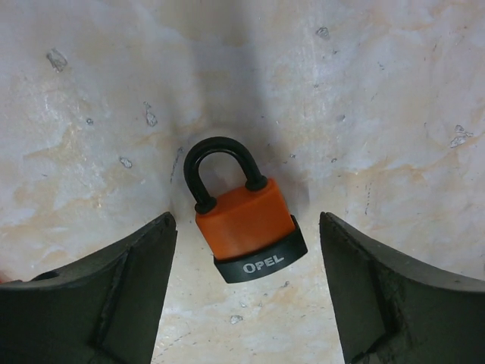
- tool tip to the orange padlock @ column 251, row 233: 0.5 inches.
